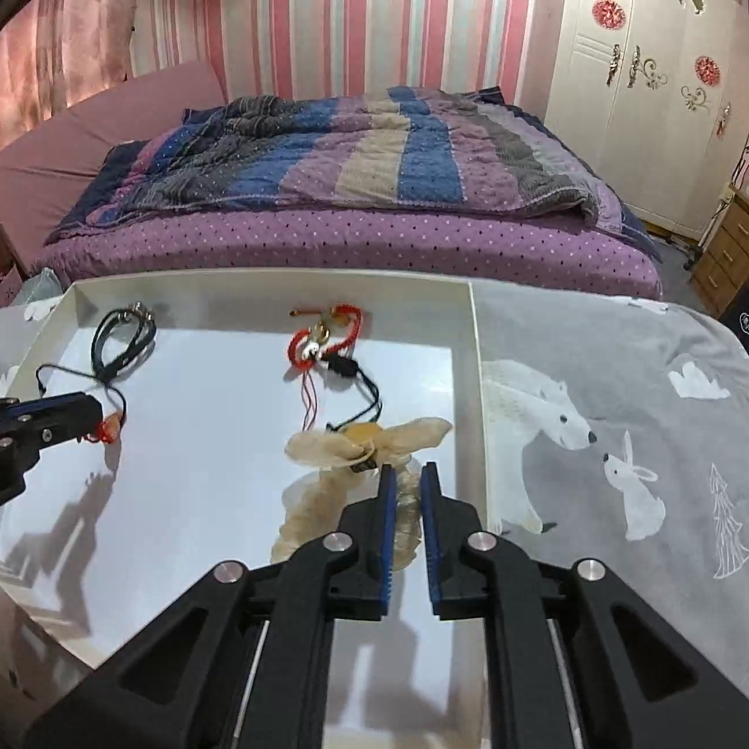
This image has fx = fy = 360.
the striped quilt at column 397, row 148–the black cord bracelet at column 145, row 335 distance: 42.1 in
